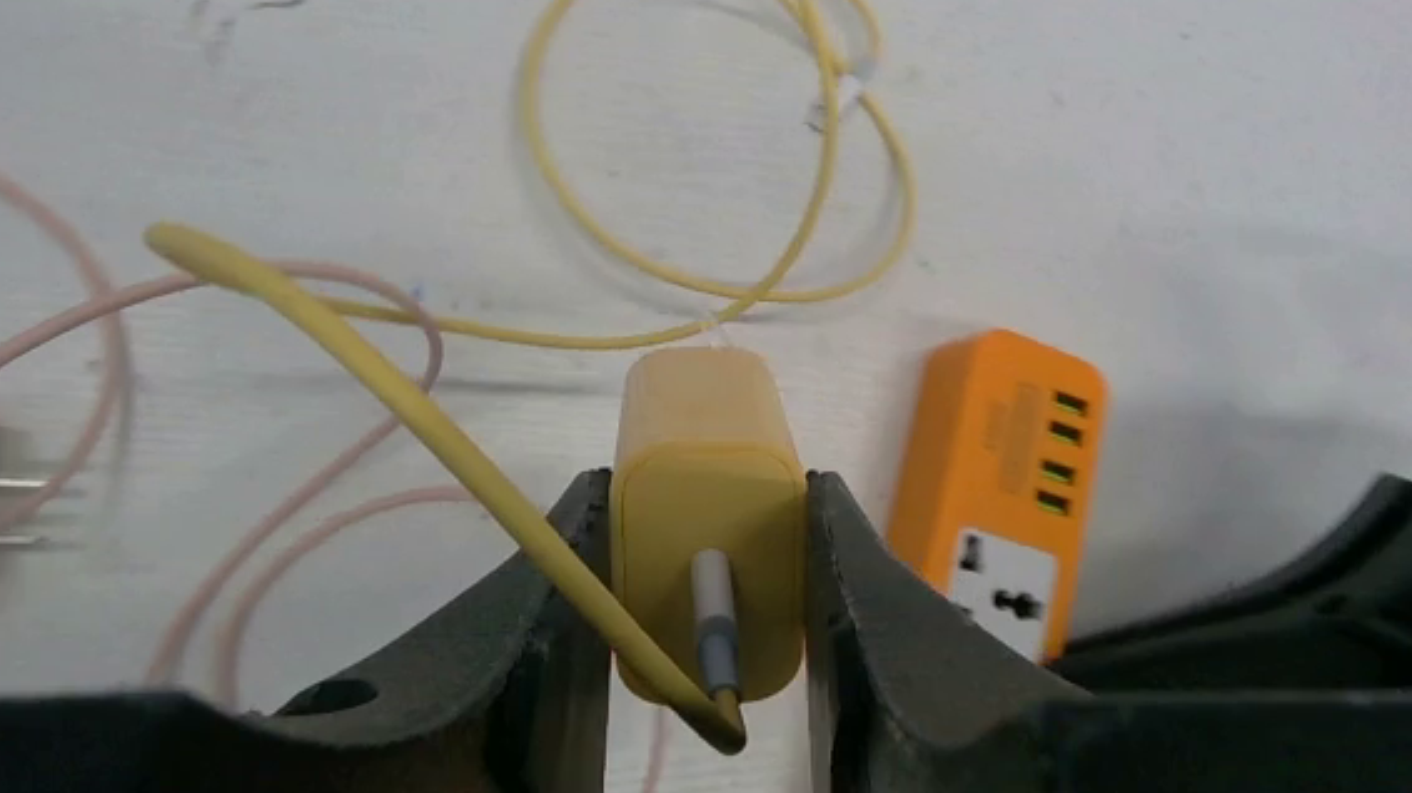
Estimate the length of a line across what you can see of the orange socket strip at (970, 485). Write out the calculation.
Physical size ≈ 5.7 cm
Endpoints: (901, 471), (1089, 509)
Apparent size = √((1089 - 901)² + (509 - 471)²) = 192 px
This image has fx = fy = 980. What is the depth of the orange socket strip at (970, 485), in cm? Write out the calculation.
Distance from the camera = focal length × physical size / apparent size = 980 × 5.7 / 192 = 29.1 cm
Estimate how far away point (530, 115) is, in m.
0.285
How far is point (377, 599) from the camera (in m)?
0.247
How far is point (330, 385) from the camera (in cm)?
25.3
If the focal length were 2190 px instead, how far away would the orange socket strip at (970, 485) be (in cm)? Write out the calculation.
Distance from the camera = focal length × physical size / apparent size = 2190 × 5.7 / 192 = 65.0 cm
